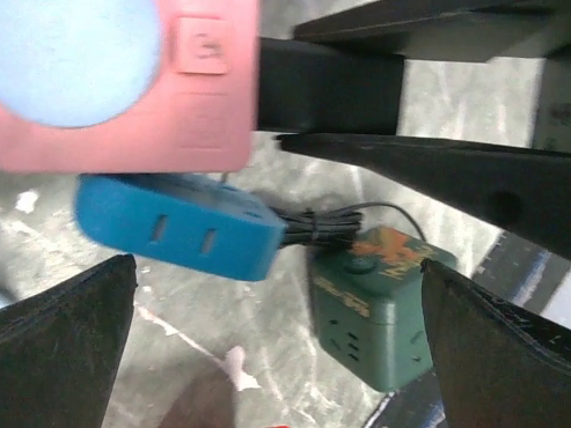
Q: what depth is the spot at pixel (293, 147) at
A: approx. 155 millimetres
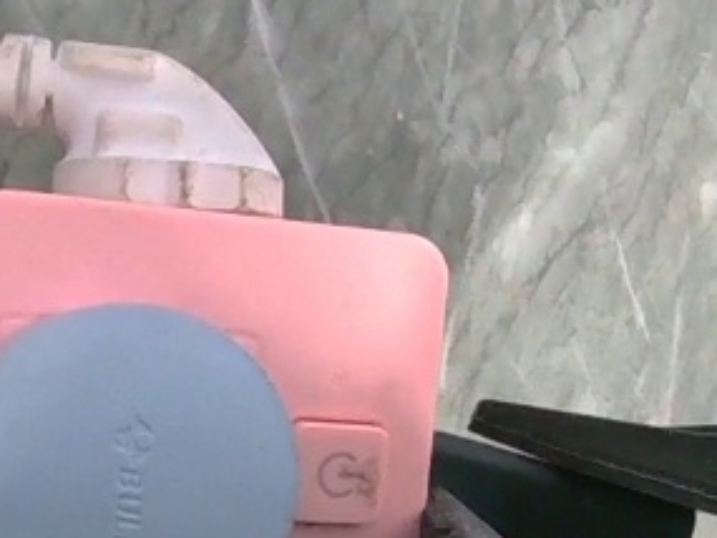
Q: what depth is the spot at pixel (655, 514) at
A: approx. 166 millimetres
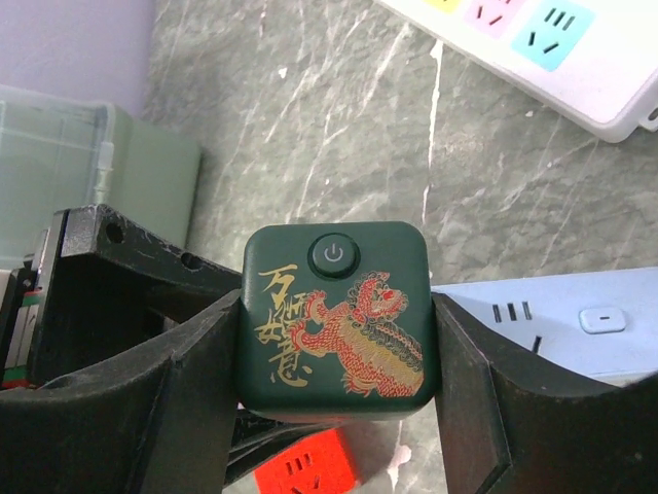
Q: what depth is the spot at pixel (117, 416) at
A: approx. 70 millimetres
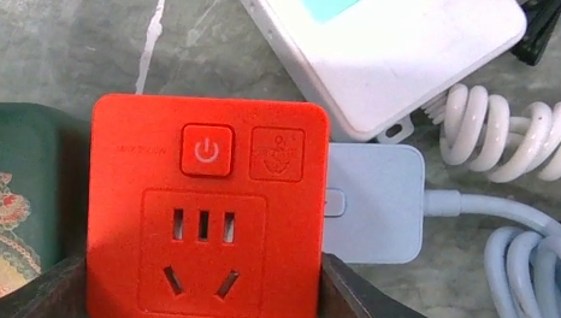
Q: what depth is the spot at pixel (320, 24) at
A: approx. 195 millimetres
